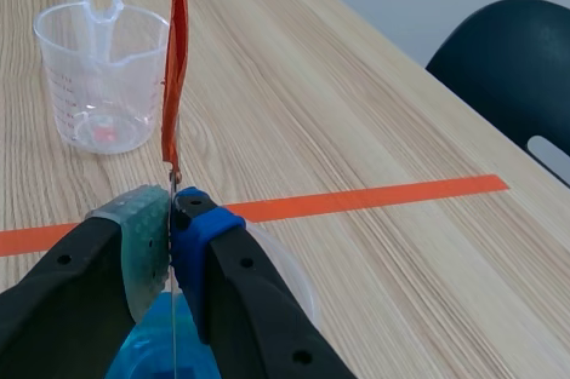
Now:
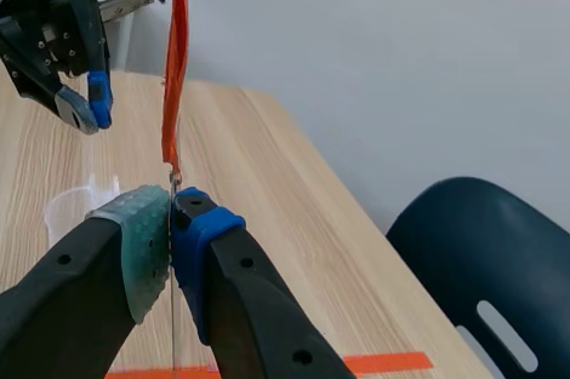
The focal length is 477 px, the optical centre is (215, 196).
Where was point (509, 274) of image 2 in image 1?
[569, 99]
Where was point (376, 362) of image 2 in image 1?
[446, 187]
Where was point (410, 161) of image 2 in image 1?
[431, 11]
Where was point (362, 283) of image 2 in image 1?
[413, 114]
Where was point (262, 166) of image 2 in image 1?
[277, 9]
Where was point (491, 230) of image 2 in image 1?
[546, 53]
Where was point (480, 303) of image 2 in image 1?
[533, 138]
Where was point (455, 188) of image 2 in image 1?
[500, 12]
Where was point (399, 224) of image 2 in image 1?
[434, 66]
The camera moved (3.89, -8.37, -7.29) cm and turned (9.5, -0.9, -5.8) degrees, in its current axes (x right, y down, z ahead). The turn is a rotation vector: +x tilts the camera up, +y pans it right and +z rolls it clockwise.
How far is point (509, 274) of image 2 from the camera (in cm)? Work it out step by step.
In image 1: (569, 99)
Lens distortion: too large to triangulate
Estimated depth ≈ 62.7 cm
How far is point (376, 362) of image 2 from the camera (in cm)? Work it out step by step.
In image 1: (446, 187)
Lens distortion: small
Corrected for the turn = (446, 187) rotated by (-9.5, 0.9, 5.8) degrees = (455, 291)
Shift in x = 455 − 376 = 79 px
Pixels from centre = 455 − 215 = 240 px
Depth = (focal length × move right − pixels from centre × move ahead) ÷ shift = (477 × 3.89 − 240 × (-7.29)) ÷ 79 = (1855.53 − (-1749.6)) ÷ 79 = 3605.13 ÷ 79 = 45.6 cm
